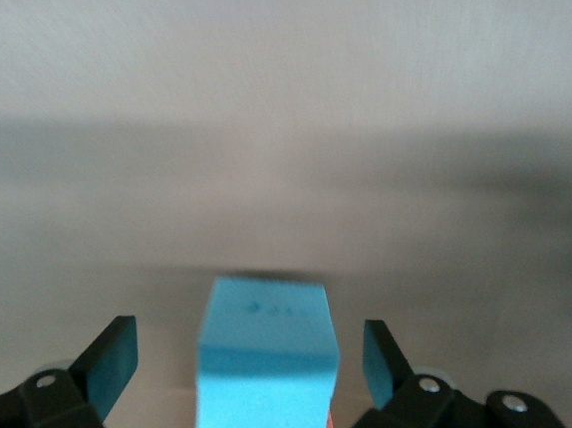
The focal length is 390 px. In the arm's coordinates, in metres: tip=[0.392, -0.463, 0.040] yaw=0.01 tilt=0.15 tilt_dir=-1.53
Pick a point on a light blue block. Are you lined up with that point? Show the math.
Light blue block: pixel (267, 352)
Where the gripper would land: (251, 336)
Gap right in the image ≈ 0.007 m
Gap up in the image ≈ -0.002 m
Image right, in the arm's axes = (cos(yaw), sin(yaw)) = (cos(0.01), sin(0.01)) = (1.000, 0.010)
Image up, in the arm's axes = (-sin(yaw), cos(yaw)) = (-0.010, 1.000)
Move = gap right · image right + gap up · image up = 0.007 · (1.000, 0.010) + (-0.002) · (-0.010, 1.000) = (0.007, -0.002) m
New position = tip + move = (0.392, -0.463) + (0.007, -0.002) = (0.399, -0.465) m
Length of the move = √(0.007² + (-0.002)²) = 0.007 m
Lined up (within 0.02 m)? 0.007 < 0.02, so yes
